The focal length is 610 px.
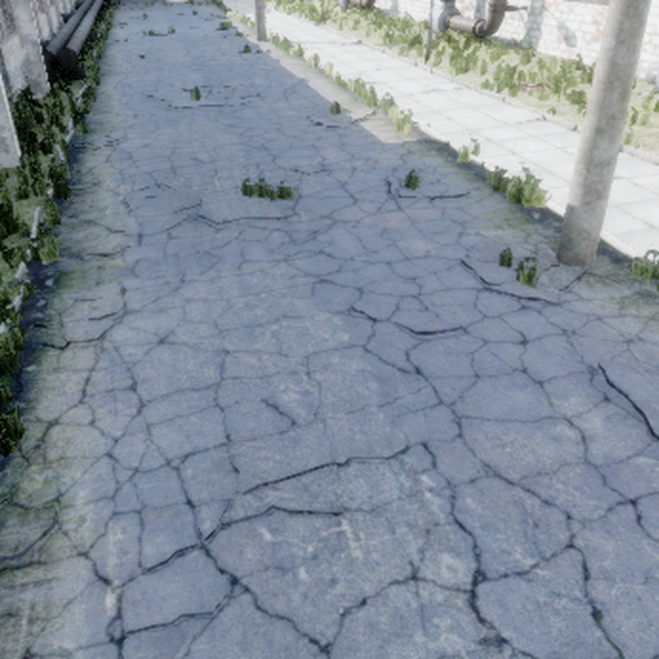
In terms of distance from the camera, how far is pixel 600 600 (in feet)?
16.9

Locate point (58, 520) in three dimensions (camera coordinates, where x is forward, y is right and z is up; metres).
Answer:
(5.44, -2.50, -1.74)

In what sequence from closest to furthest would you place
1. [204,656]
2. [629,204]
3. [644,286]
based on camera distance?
[204,656] < [644,286] < [629,204]

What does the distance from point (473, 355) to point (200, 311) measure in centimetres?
357

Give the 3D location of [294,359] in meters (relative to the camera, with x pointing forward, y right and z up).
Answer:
(7.52, -0.47, -0.33)

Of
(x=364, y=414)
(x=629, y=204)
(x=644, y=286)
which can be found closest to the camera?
(x=364, y=414)

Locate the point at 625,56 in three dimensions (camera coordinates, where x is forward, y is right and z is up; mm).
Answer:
(7829, 3541, 3376)

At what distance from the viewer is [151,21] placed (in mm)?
38464

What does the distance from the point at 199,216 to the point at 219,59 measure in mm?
17119

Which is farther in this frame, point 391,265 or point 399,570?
point 391,265

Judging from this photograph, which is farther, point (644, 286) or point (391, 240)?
point (391, 240)

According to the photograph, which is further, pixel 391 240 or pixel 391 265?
pixel 391 240

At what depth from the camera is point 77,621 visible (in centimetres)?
470

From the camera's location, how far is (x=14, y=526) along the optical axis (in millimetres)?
5295

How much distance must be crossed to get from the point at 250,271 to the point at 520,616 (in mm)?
5863

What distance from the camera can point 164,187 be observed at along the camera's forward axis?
12.4m

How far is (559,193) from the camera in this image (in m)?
11.8

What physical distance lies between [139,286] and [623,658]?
698cm

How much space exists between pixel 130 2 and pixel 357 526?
60421 millimetres

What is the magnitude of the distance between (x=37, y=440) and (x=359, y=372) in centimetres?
367

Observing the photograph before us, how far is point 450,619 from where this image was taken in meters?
4.95

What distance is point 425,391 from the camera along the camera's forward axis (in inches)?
279

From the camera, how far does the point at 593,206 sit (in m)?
8.92
